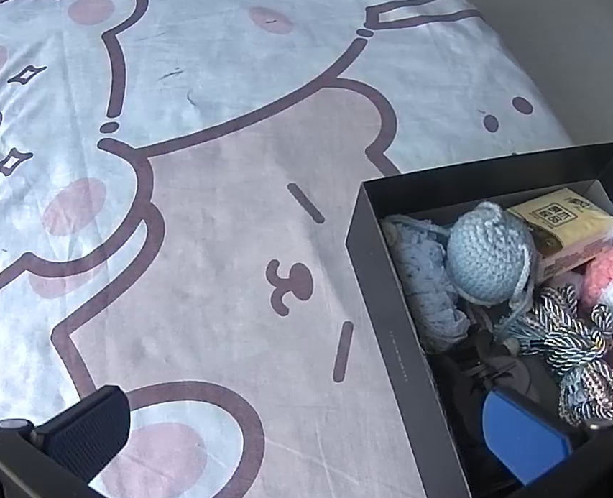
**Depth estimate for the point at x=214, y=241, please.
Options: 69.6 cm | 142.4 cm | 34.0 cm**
34.0 cm

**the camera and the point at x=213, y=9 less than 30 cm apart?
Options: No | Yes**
No

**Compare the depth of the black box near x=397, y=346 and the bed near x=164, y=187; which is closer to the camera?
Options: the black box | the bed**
the black box

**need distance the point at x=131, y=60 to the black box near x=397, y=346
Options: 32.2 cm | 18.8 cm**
32.2 cm

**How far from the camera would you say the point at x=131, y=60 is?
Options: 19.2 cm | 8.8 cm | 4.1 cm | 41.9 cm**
41.9 cm

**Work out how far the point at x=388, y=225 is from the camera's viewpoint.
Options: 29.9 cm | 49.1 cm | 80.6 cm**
29.9 cm

